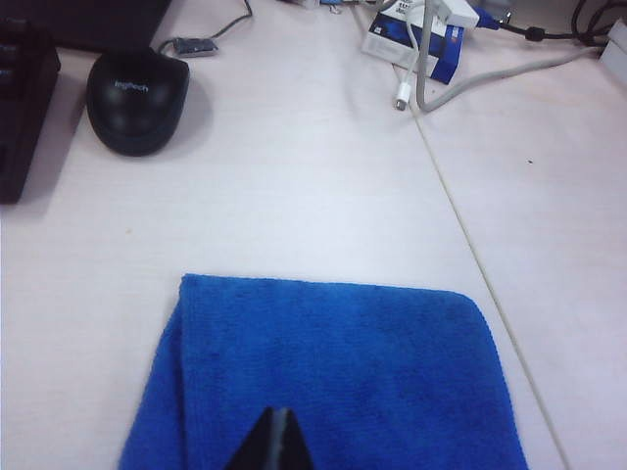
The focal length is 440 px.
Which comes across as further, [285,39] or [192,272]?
[285,39]

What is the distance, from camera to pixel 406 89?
0.414 m

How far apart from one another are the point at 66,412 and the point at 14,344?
0.042 meters

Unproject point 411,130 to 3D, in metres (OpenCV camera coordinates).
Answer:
(0.079, -0.093, 0.390)

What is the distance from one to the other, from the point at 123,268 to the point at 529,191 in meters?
0.312

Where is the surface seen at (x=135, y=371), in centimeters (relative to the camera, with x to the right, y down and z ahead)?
(-8.6, 6.3, 20.6)

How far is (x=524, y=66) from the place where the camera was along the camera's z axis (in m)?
0.532

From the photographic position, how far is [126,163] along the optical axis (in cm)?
28.8

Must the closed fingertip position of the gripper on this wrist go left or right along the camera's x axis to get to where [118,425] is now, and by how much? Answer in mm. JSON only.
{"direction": "left", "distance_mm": 78}

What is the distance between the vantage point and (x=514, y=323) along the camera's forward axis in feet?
0.901

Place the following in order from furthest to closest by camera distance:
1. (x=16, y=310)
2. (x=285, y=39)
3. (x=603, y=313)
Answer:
1. (x=285, y=39)
2. (x=603, y=313)
3. (x=16, y=310)

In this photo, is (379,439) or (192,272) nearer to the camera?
(379,439)

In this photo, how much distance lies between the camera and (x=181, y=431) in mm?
180

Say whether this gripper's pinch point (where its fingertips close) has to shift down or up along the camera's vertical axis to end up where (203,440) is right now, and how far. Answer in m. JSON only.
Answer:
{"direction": "down", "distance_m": 0.043}

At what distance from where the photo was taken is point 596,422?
243 millimetres

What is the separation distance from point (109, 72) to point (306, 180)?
0.146 meters

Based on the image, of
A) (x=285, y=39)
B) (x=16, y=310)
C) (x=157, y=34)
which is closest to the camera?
(x=16, y=310)

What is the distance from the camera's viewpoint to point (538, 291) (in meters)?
0.298

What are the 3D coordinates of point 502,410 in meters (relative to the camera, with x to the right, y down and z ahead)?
(0.086, 0.083, 0.213)

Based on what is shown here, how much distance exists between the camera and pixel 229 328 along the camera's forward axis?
0.697 feet

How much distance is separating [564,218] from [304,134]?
0.715 feet

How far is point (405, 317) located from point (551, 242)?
16.6cm

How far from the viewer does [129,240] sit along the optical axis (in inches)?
9.89

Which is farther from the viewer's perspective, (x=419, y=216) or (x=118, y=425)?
(x=419, y=216)

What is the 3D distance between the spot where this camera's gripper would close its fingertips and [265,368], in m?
0.113

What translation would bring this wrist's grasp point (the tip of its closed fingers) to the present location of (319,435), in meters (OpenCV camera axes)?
(0.008, 0.047, 0.095)
